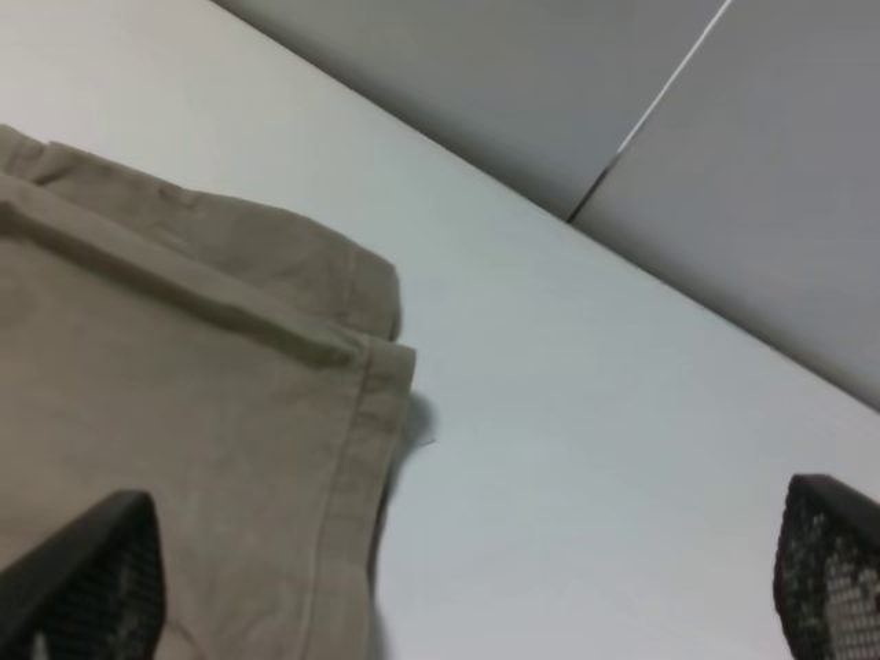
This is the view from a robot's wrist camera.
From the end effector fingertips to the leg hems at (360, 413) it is 25.8 cm.
